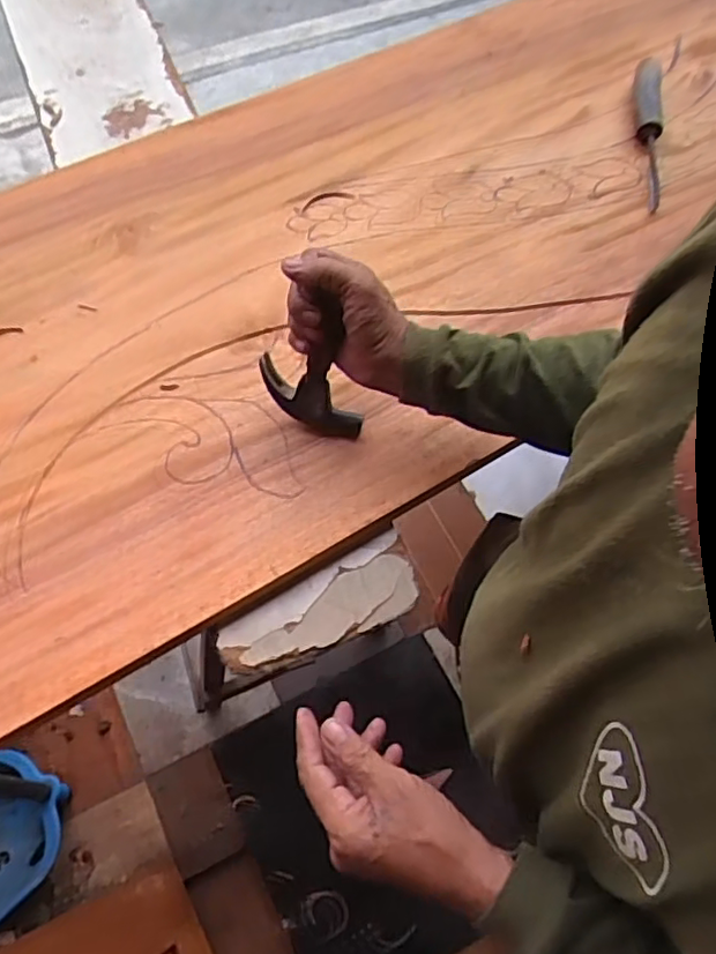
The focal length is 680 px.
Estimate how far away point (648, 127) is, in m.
0.82
